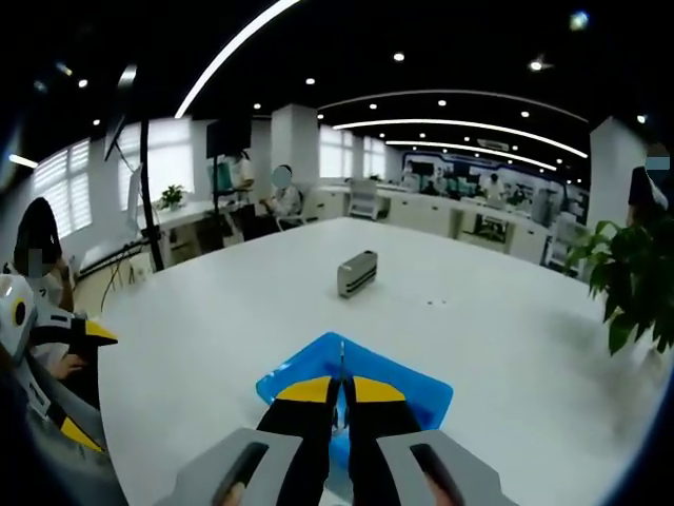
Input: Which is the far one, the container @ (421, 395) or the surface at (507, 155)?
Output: The surface at (507, 155).
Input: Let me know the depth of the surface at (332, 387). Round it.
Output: Approx. 0.1 m.
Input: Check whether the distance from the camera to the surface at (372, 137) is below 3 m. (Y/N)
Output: N.
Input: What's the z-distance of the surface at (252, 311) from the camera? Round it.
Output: Approx. 0.4 m.
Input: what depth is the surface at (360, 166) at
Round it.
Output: Approx. 5.6 m.
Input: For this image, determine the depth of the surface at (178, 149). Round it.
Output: Approx. 2.9 m.
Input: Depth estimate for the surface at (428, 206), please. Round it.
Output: Approx. 2.4 m.
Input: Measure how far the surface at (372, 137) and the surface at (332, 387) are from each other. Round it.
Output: Approx. 6.8 m.
